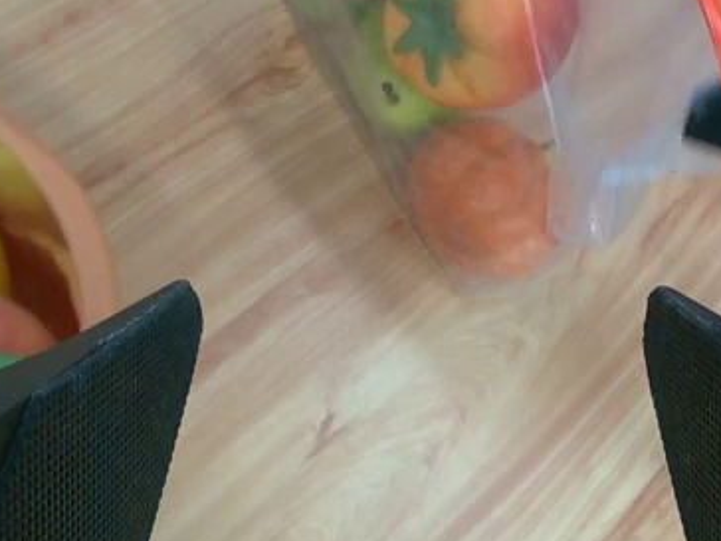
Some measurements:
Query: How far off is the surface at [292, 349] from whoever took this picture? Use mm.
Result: 380 mm.
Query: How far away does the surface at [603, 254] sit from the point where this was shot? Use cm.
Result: It's 43.0 cm away.
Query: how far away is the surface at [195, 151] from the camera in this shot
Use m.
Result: Maybe 0.389 m.
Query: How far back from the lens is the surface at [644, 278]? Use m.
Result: Looks like 0.433 m.
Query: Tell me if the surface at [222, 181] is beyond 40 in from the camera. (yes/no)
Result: No.
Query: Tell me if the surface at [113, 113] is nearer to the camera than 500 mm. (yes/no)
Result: Yes.
